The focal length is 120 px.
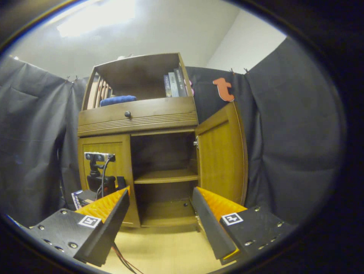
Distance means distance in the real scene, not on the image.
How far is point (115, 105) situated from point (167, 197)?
0.727 metres

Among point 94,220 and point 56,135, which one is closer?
point 94,220

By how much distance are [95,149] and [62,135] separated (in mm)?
527

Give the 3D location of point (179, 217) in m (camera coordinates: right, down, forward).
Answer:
(0.011, 0.465, 0.496)

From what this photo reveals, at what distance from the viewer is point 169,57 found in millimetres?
652

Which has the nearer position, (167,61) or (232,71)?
(167,61)

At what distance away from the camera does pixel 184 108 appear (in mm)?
488

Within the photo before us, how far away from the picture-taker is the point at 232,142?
23.6 cm

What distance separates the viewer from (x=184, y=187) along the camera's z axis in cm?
76.9

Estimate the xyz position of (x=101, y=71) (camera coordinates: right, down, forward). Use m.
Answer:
(-0.563, -0.559, 0.626)

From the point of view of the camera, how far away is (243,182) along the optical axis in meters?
0.193

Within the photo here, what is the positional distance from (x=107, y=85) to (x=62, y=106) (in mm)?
440

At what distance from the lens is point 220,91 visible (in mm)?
1007

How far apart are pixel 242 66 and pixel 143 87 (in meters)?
1.358

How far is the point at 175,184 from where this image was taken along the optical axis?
766 mm

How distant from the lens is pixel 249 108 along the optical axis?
3.264 feet

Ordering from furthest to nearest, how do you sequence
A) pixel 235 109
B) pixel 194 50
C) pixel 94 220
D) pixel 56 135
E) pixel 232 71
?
pixel 194 50 → pixel 232 71 → pixel 56 135 → pixel 235 109 → pixel 94 220

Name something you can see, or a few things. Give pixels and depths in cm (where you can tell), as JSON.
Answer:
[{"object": "small box", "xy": [76, 199]}, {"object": "round knob", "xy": [127, 114], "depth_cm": 43.7}, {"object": "cable", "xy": [121, 259]}, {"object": "wooden floor", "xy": [163, 251]}, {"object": "wooden shoe cabinet", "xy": [140, 125], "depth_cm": 44.9}, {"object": "blue cloth", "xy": [117, 100], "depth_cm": 48.3}]
